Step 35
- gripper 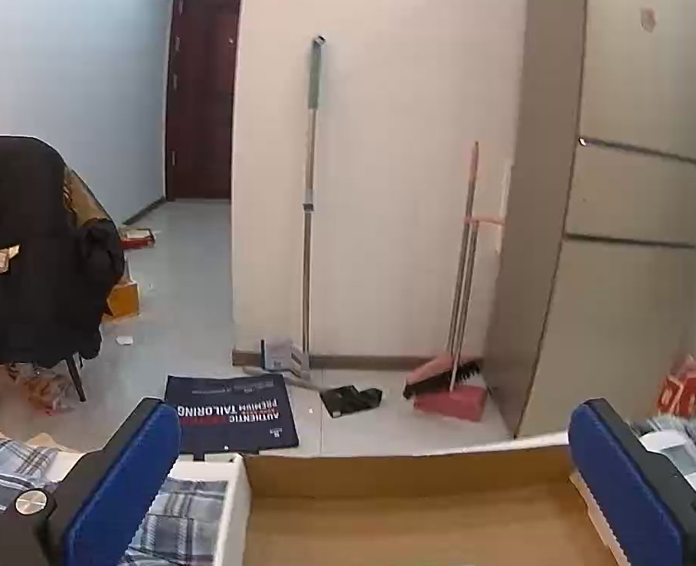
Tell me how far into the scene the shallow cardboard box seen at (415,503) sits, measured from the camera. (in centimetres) 28.7 cm
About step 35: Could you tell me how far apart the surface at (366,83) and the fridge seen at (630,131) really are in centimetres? 82.9 cm
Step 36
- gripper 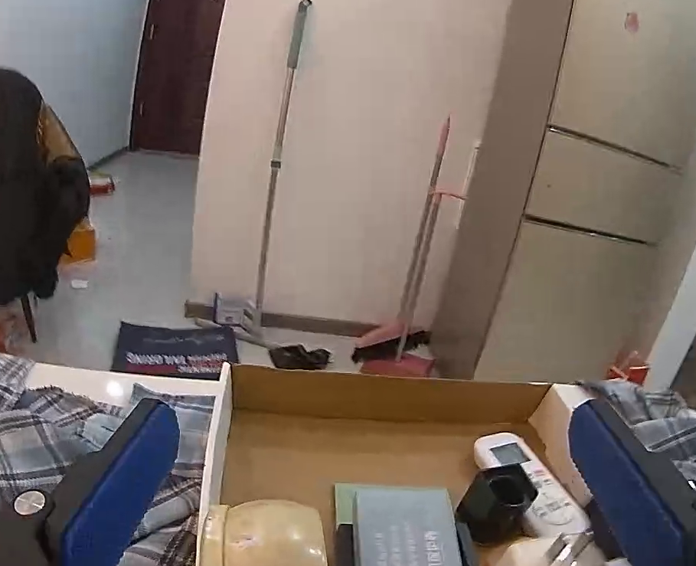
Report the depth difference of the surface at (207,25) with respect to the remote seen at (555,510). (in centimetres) 327.4 cm
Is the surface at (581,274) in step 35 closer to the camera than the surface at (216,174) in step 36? Yes
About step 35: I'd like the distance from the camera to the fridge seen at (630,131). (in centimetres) 100.5 cm
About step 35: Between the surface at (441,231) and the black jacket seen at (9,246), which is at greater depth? The surface at (441,231)
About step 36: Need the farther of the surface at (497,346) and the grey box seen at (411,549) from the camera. The surface at (497,346)
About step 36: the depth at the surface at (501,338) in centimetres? 135.0 cm
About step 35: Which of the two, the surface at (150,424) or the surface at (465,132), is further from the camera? The surface at (465,132)
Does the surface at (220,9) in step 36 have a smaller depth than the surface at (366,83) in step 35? No
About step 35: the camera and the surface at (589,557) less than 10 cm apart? No
